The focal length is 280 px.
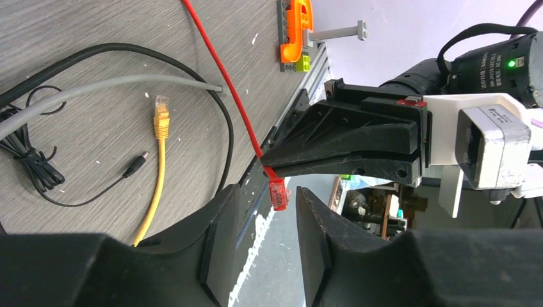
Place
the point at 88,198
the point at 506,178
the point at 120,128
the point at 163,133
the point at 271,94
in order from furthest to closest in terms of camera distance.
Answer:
the point at 271,94
the point at 163,133
the point at 120,128
the point at 88,198
the point at 506,178

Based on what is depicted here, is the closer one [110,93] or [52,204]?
[52,204]

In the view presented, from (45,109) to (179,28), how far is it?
193 millimetres

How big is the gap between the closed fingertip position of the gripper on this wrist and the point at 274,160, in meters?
0.084

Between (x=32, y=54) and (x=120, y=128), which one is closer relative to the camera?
(x=32, y=54)

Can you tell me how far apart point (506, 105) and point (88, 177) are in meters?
0.310

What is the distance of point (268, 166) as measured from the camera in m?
0.236

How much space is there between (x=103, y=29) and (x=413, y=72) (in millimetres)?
284

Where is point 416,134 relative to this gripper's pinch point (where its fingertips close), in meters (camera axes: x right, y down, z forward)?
(0.106, -0.032, 0.046)

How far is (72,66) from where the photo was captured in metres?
0.215

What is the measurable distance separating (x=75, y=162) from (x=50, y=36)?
96mm

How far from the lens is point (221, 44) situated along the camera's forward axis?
37.6cm

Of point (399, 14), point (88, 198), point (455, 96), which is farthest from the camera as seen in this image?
point (399, 14)

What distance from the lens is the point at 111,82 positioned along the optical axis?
7.45 inches

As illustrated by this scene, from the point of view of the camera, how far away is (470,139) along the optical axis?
0.172 metres

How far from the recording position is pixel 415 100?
0.196 metres

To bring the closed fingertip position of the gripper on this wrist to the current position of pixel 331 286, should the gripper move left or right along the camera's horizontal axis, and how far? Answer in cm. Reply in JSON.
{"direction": "right", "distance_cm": 1.6}

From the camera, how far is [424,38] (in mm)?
654

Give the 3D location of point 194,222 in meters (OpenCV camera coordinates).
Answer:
(-0.025, 0.022, 0.090)

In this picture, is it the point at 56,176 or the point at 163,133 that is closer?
the point at 56,176

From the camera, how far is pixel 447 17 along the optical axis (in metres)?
0.607

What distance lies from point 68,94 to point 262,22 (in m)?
0.370

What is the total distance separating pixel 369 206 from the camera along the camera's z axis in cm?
349.1

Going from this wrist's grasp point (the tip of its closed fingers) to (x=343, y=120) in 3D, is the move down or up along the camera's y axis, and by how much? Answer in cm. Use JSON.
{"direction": "up", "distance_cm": 4.7}

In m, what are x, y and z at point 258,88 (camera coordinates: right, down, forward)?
(-0.022, -0.111, 0.467)

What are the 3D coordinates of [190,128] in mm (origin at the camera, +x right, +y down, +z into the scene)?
(-98, -31, 333)

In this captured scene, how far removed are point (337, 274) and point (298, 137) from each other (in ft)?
0.644
